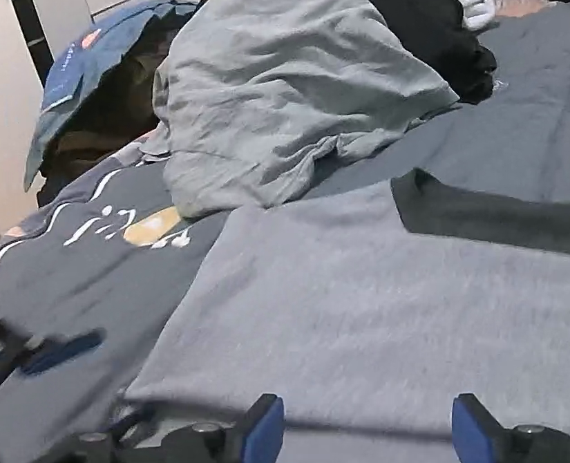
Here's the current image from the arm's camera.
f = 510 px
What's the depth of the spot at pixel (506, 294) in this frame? ~273 millimetres
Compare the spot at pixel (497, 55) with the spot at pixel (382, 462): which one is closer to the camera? The spot at pixel (382, 462)
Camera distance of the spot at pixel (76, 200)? ~632 millimetres
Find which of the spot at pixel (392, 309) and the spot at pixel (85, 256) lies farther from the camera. The spot at pixel (85, 256)
